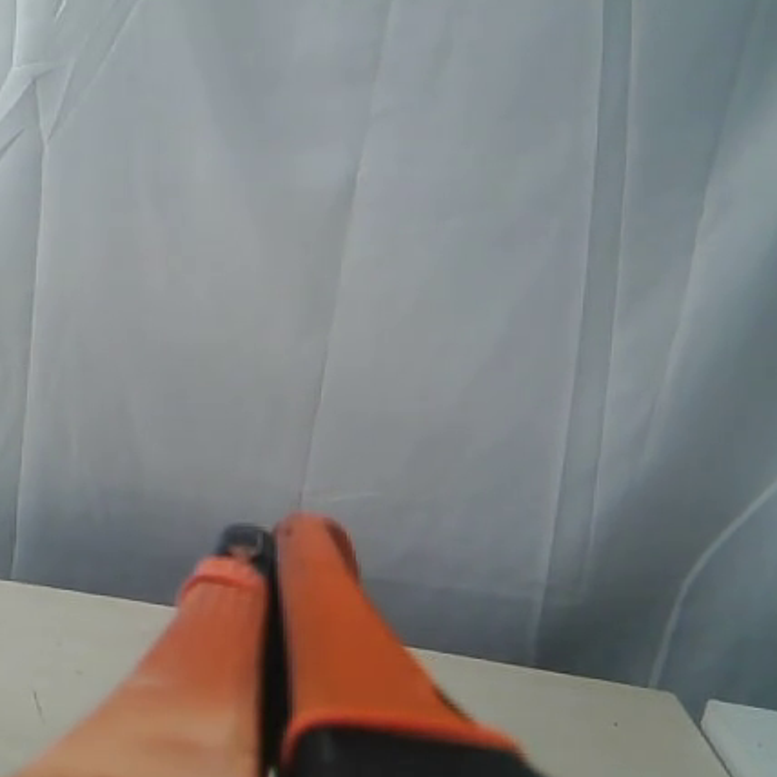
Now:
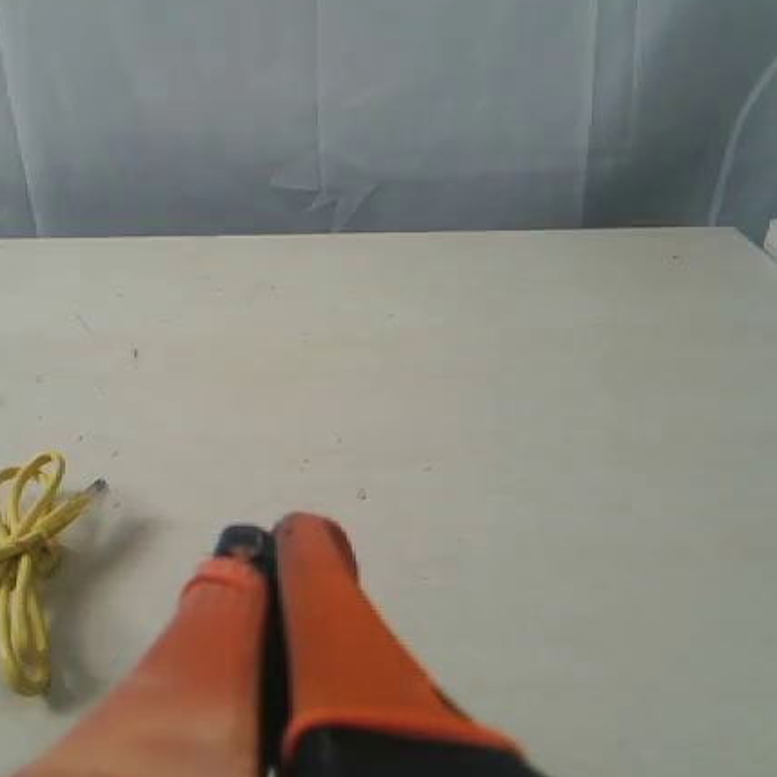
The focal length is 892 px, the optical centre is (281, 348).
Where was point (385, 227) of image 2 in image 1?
hidden
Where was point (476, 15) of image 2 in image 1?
[455, 451]
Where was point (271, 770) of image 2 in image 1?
on the gripper
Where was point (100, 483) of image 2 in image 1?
out of view
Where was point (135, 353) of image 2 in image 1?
hidden
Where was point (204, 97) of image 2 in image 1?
[200, 471]
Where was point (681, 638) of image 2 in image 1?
out of view
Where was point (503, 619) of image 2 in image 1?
out of view
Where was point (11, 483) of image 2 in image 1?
out of view
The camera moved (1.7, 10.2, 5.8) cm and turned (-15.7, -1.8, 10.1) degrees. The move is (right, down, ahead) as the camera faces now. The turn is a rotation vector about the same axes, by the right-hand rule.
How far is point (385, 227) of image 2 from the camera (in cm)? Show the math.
In image 1: hidden, so can't triangulate
Depth ~ 76.1 cm
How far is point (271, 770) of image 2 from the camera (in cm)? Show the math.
In image 1: it moves with the camera, so can't triangulate
Depth ~ 10.7 cm
